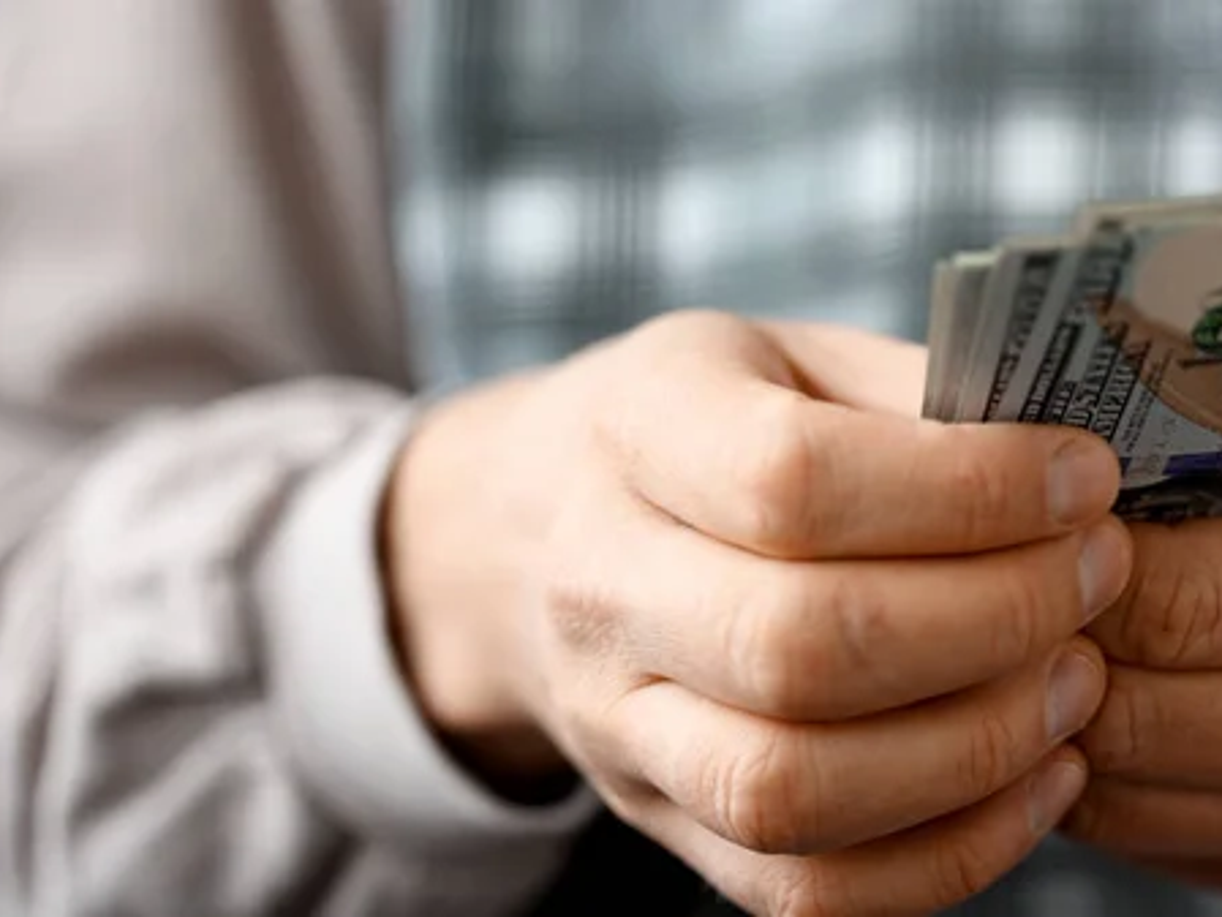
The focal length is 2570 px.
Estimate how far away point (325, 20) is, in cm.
59.3
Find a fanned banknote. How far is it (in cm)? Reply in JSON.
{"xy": [1220, 333], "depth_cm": 37.2}
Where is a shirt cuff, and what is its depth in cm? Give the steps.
Position in the image: (366, 678)
Opposite edges: (295, 493), (447, 847)
Span in pixels = sqrt((447 - 295)^2 + (847 - 493)^2) = 385 px
Real span: about 7.3 cm
Depth = focal length * real span / span in pixels = 2570 * 7.3 / 385 = 48.7 cm
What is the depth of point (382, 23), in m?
0.612
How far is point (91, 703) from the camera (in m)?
0.494
